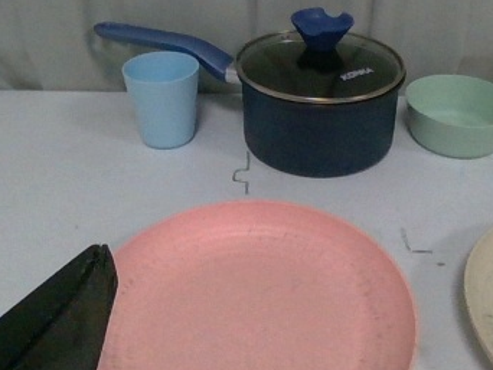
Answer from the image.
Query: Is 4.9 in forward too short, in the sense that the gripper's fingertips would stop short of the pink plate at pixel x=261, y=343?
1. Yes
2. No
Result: 1
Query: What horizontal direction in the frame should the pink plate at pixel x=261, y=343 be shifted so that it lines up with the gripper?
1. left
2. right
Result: 2
